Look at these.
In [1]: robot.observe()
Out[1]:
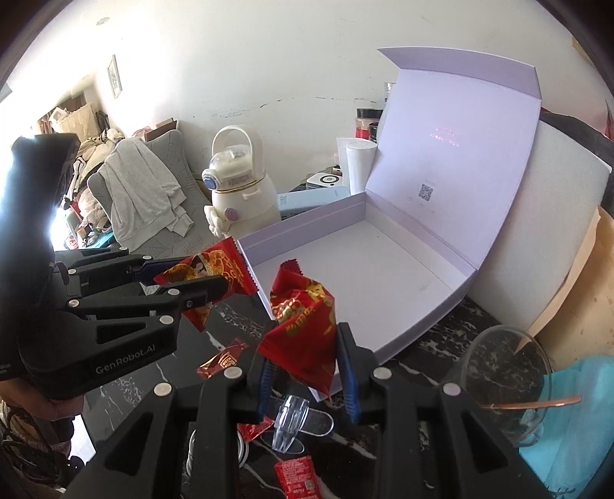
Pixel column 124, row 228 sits 26 inches from the camera.
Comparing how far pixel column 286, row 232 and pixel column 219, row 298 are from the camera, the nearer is pixel column 219, row 298.
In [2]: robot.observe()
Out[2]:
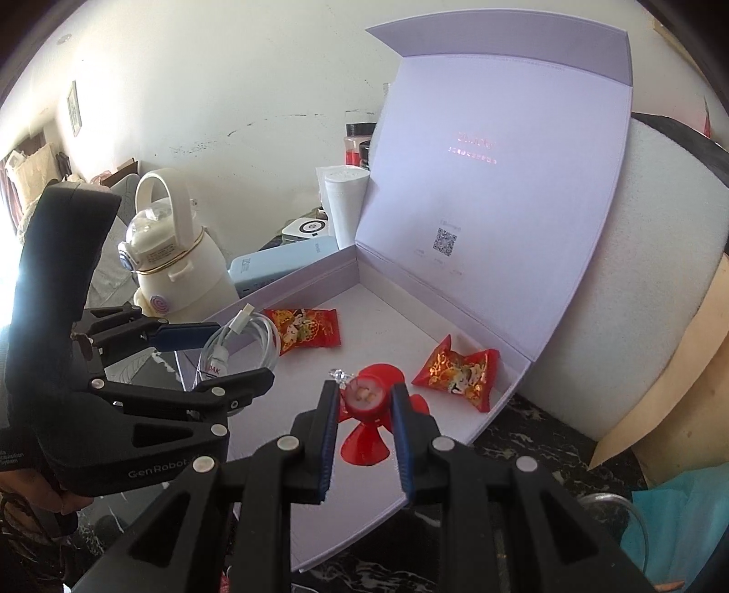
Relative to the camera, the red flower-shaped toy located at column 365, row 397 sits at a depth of 4 inches.
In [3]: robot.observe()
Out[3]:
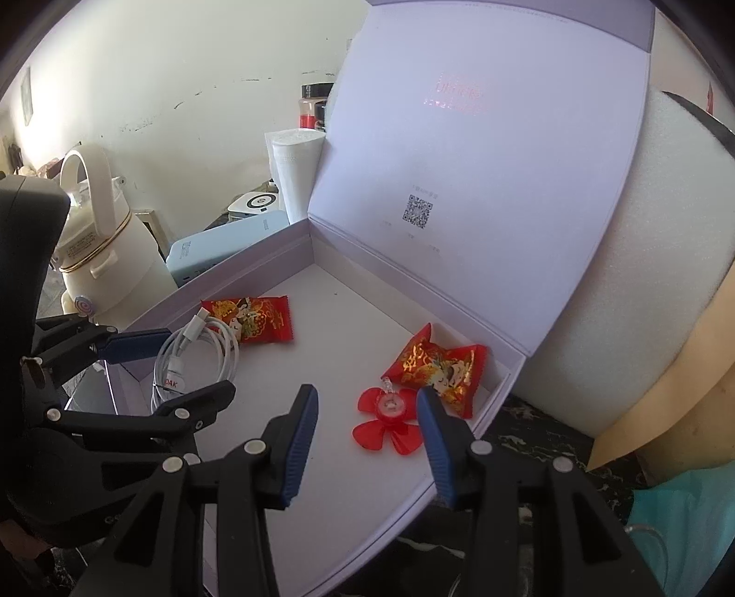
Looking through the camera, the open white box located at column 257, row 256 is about 9 inches away.
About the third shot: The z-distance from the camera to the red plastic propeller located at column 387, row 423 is 7 inches.
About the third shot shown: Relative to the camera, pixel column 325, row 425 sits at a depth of 7 inches.
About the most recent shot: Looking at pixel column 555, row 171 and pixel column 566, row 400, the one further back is pixel column 566, row 400.
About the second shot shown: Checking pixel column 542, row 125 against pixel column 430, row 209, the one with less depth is pixel column 542, row 125.
